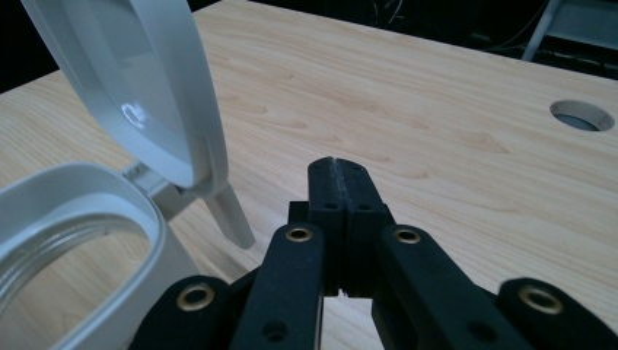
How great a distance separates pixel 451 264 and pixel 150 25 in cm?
8.5

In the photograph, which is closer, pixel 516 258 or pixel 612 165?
pixel 516 258

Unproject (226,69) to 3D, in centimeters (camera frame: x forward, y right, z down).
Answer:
(38.6, -10.0, -12.9)

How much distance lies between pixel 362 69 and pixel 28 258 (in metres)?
0.341

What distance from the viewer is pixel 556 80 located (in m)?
0.339

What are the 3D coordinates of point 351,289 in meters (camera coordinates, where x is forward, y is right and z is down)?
(0.081, 0.011, 0.029)

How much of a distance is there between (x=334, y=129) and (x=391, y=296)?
0.782 ft

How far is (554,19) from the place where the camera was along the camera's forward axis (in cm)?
137.8

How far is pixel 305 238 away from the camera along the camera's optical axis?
0.072m

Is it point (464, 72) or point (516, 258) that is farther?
point (464, 72)

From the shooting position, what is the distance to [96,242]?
0.735 feet

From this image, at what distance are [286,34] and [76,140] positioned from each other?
29.1 centimetres

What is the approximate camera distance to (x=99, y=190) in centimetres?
13.1

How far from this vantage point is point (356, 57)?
0.391m

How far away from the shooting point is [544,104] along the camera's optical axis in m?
0.310

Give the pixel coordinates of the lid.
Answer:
[137, 94]

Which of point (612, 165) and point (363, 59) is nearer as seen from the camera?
point (612, 165)

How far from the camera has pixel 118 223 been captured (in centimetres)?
13.4
